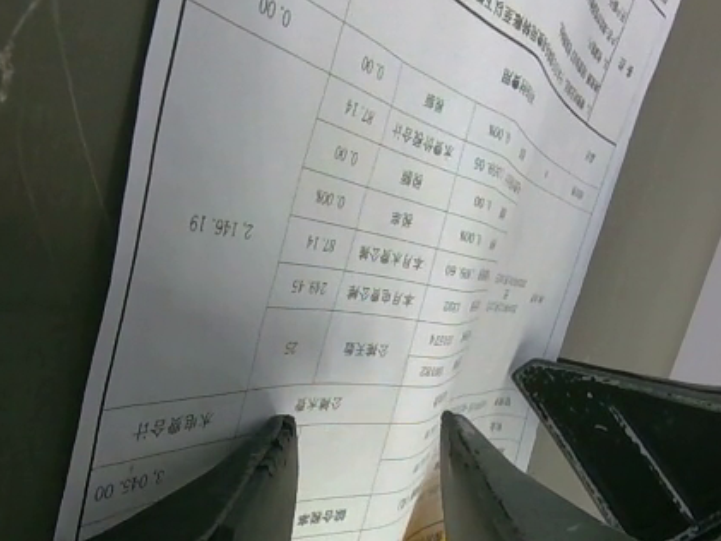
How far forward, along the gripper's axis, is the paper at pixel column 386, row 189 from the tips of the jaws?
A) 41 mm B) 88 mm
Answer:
A) 41 mm
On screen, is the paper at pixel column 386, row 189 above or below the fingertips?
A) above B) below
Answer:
A) above
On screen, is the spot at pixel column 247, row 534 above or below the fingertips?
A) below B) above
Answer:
A) below
